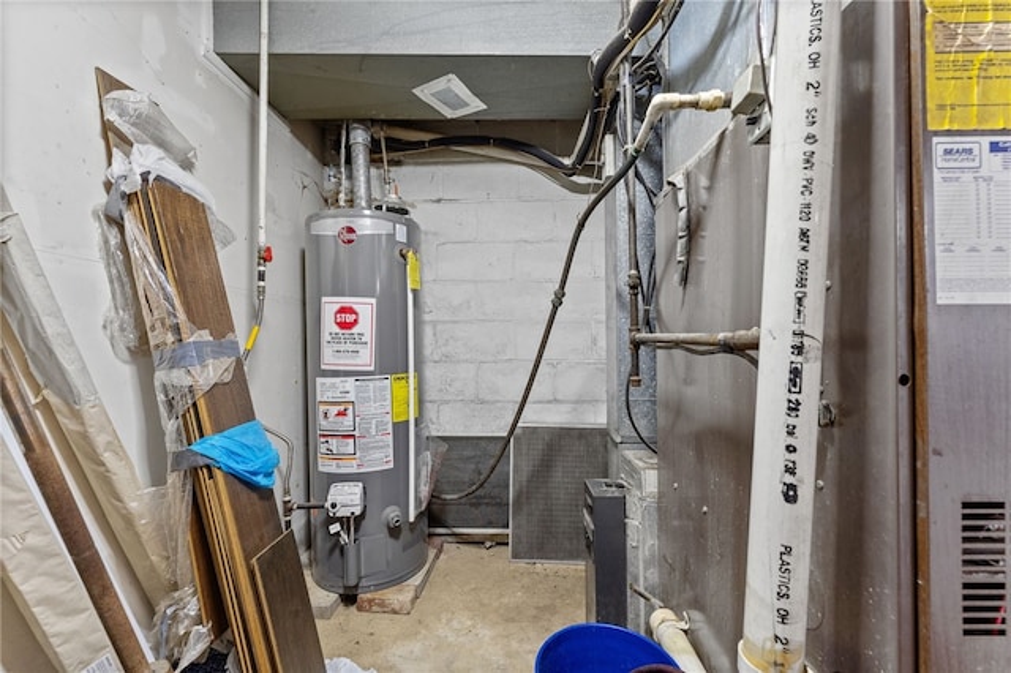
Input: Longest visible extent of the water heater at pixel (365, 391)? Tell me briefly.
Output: close to 5.0 feet
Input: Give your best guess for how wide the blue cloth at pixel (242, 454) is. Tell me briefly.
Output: Maybe 0.6 feet.
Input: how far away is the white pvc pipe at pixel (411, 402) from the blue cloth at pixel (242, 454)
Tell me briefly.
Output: 2.1 feet
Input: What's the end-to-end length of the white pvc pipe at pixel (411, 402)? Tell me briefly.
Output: Approximately 3.0 feet.
